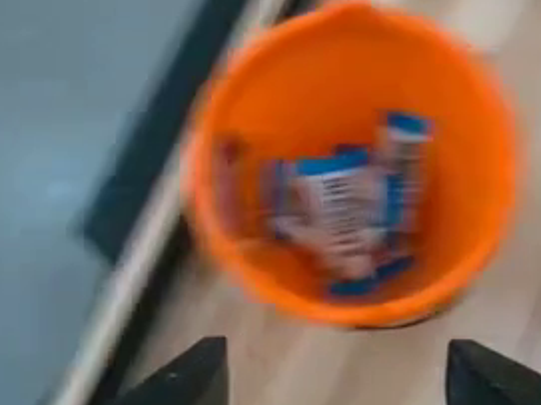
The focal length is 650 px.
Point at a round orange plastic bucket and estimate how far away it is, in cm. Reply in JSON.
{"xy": [352, 60], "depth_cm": 37.5}
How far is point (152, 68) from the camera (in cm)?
141.6
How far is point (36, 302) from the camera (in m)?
1.357
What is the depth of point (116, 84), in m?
1.421
